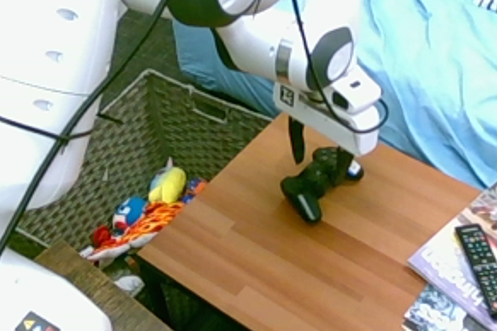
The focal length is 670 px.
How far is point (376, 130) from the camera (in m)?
1.009
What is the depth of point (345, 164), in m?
1.075
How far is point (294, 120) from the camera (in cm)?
111.6
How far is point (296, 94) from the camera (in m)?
1.078
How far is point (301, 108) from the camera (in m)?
1.078
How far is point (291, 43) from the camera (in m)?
0.873
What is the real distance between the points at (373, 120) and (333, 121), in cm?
6.5
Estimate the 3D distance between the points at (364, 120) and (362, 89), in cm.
4.5
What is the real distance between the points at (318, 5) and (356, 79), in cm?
14.5
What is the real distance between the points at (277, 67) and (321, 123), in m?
0.189
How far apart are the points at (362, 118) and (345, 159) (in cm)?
10.2
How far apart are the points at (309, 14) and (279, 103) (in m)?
0.251
